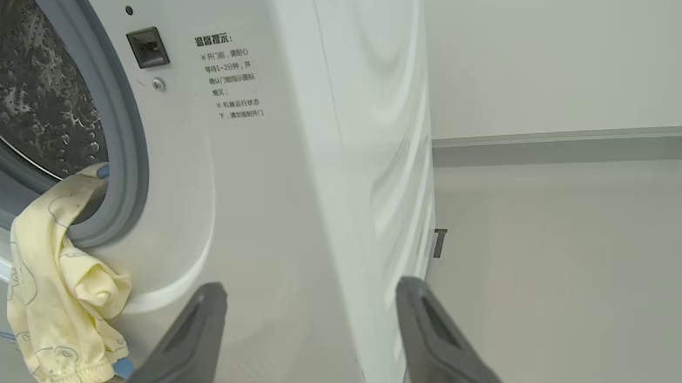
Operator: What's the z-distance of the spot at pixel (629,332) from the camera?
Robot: 537 mm
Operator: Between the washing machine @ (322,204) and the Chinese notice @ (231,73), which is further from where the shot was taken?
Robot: The washing machine
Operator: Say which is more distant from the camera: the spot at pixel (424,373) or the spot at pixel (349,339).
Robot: The spot at pixel (349,339)
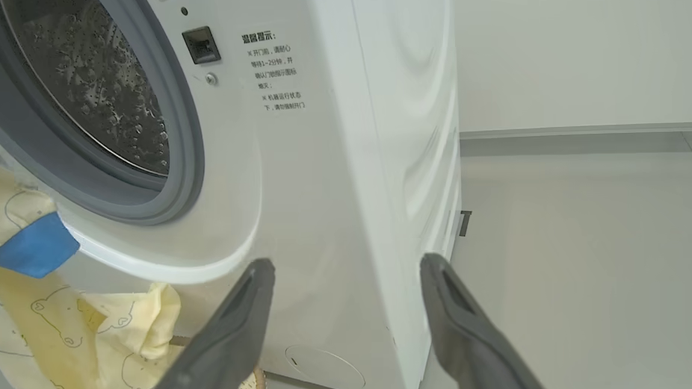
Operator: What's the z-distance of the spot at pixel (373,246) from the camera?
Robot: 282 mm
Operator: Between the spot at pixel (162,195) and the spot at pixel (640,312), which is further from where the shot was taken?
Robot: The spot at pixel (640,312)
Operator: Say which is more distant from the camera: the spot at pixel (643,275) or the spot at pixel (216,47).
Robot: The spot at pixel (643,275)
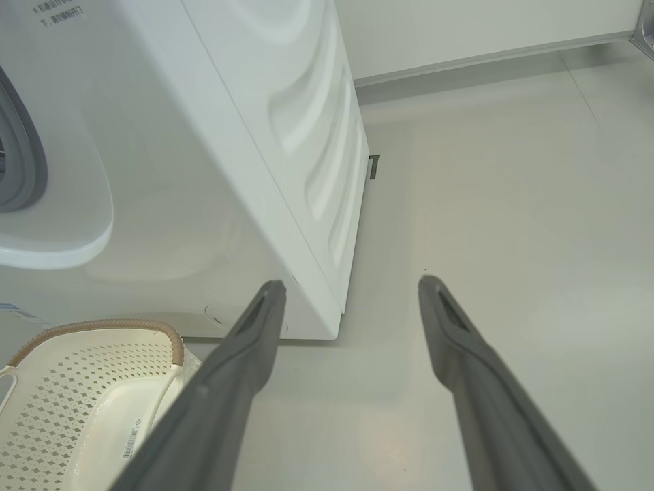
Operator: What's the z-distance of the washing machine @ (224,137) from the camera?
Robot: 238 mm
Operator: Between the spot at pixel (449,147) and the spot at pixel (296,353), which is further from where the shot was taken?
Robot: The spot at pixel (449,147)
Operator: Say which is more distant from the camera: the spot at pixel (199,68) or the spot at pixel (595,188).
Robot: The spot at pixel (595,188)
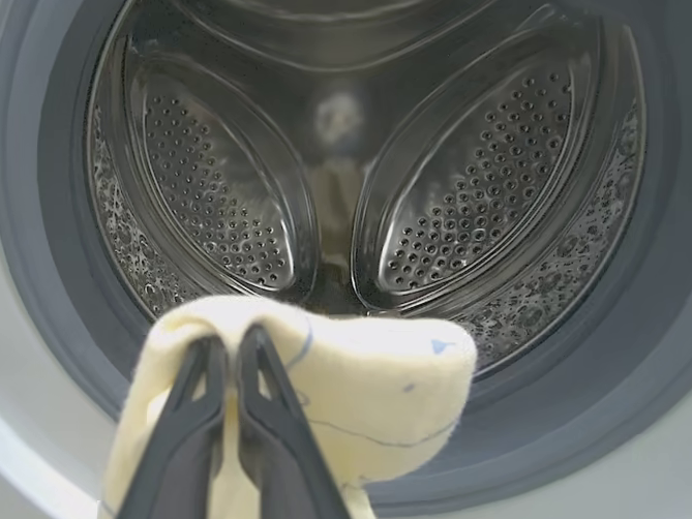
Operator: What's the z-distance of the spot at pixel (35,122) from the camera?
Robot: 205 mm
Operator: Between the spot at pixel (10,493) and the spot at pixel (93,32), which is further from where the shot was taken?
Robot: The spot at pixel (10,493)
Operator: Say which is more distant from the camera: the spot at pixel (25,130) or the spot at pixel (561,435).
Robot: The spot at pixel (561,435)
